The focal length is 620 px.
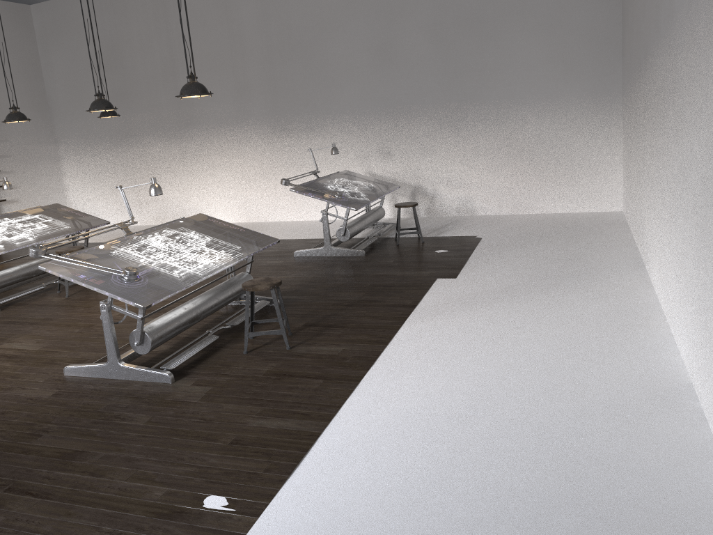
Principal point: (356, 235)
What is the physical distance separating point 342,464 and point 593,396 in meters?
1.57

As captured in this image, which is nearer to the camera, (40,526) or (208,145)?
(40,526)

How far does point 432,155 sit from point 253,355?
5.89 meters

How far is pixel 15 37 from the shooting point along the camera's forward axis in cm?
1147

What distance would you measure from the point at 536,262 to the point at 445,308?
1.75 meters

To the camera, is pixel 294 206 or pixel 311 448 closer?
pixel 311 448

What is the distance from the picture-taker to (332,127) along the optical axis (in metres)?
10.3

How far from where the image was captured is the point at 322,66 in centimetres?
1014

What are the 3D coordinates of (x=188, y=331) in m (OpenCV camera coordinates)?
(-1.49, 0.85, 5.48)

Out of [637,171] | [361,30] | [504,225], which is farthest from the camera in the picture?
[361,30]

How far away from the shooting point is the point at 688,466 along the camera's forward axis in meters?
2.90

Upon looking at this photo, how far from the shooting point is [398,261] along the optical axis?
24.0 feet

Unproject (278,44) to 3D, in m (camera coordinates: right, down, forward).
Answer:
(-1.31, -3.18, 10.32)

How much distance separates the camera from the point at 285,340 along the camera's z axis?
4.83 meters

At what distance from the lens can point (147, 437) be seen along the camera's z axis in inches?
143

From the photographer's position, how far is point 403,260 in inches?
289

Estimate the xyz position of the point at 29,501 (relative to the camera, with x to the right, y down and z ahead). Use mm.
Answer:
(-1642, 1339, 3097)

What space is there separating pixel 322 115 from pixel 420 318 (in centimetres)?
583

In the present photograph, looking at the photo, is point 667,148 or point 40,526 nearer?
point 40,526

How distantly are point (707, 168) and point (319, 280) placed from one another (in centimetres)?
432

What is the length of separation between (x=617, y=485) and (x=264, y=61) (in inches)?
358

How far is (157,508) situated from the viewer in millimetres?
2953

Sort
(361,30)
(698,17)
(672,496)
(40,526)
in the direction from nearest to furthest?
1. (672,496)
2. (40,526)
3. (698,17)
4. (361,30)
